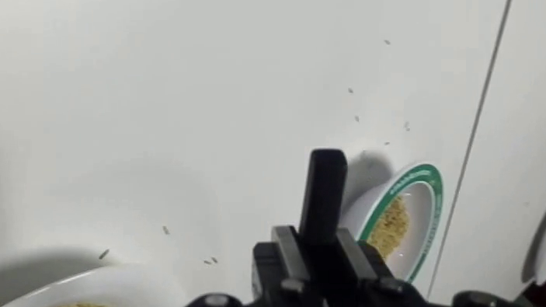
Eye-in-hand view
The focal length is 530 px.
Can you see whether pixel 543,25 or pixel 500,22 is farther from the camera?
pixel 543,25
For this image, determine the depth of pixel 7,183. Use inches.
9.3
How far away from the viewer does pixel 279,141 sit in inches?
15.3
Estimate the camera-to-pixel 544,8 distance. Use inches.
28.3
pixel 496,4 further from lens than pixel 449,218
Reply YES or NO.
NO.
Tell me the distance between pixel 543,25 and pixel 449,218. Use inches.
10.6
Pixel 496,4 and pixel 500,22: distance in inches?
1.2
